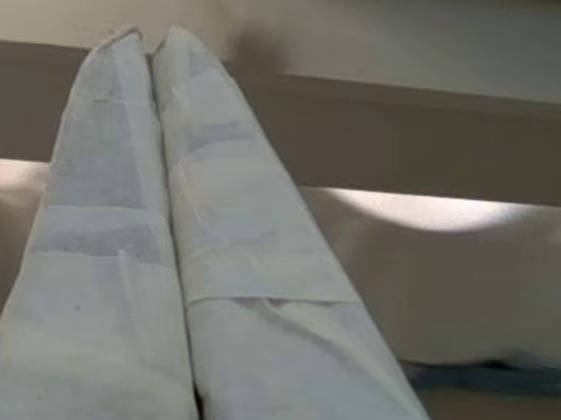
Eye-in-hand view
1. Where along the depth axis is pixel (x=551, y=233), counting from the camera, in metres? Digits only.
0.943
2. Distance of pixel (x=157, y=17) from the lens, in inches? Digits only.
21.3
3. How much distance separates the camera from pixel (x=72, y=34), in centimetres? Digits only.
50.7
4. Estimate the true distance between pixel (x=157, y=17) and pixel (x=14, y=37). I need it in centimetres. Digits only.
9.2
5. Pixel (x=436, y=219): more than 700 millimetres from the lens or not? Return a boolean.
True
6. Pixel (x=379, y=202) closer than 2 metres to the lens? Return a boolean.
True
